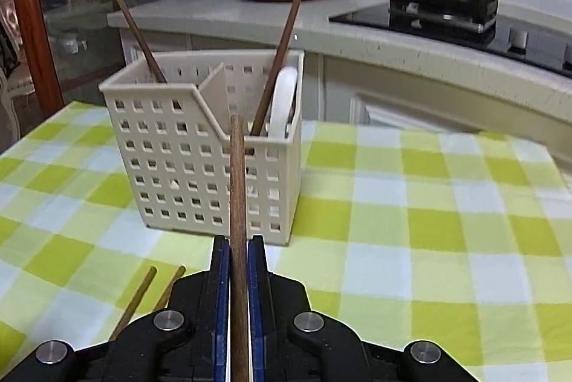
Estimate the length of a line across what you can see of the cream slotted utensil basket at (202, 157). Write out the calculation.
True size: about 16.3 cm
Edge pixels: (200, 234), (201, 51)
Size in pixels = sqrt((201 - 200)^2 + (234 - 51)^2) = 183 px
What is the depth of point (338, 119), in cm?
67.7
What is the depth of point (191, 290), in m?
0.093
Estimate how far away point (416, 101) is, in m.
0.541
